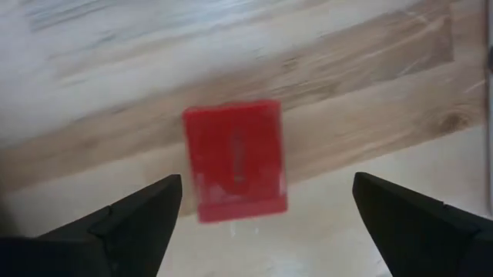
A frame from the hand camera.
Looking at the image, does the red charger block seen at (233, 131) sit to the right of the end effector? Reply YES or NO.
NO.
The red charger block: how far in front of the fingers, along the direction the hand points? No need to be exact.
2 centimeters.
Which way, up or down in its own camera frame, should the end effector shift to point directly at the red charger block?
Up.
